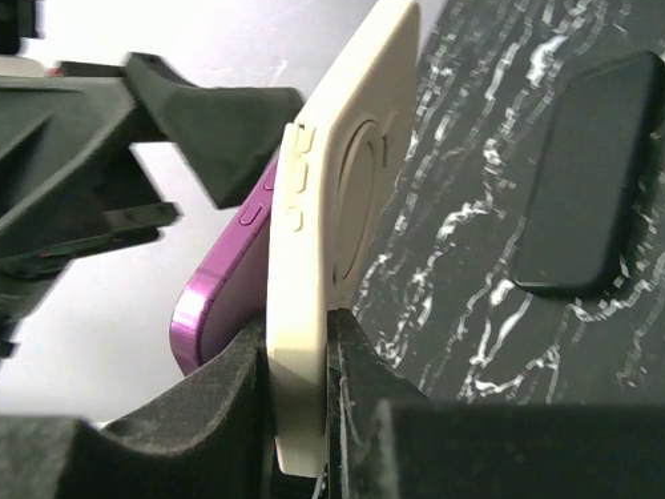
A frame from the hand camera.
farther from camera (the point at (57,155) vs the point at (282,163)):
The point at (57,155).
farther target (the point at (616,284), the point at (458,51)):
The point at (458,51).
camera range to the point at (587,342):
0.31 metres.
